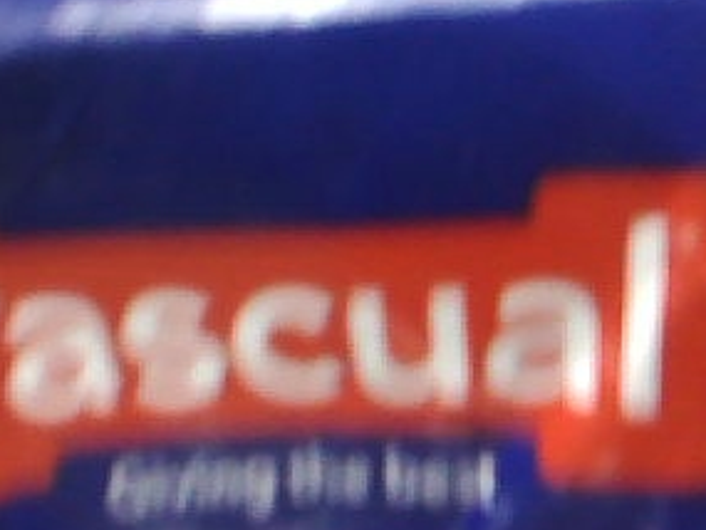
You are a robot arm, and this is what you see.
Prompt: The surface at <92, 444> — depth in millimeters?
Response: 68 mm

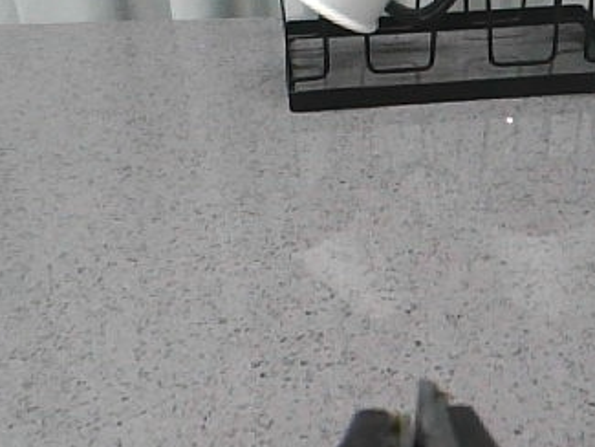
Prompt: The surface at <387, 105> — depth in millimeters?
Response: 577 mm

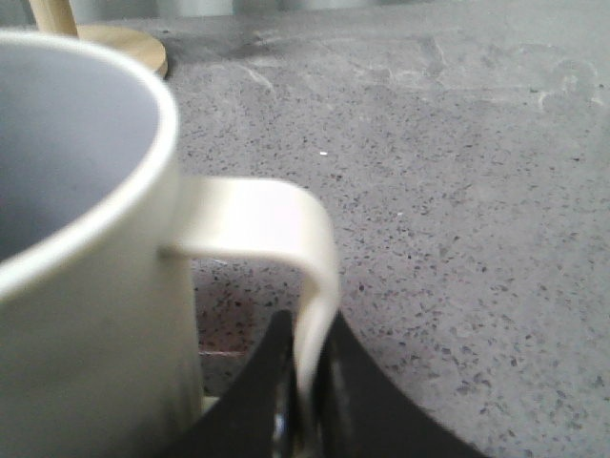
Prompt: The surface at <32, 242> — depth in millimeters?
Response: 119 mm

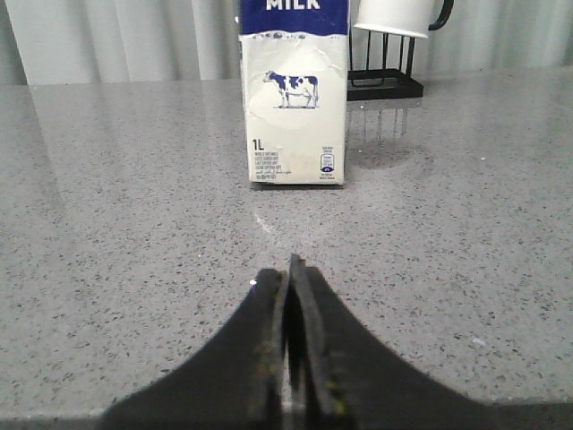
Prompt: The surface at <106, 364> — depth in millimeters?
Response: 195 mm

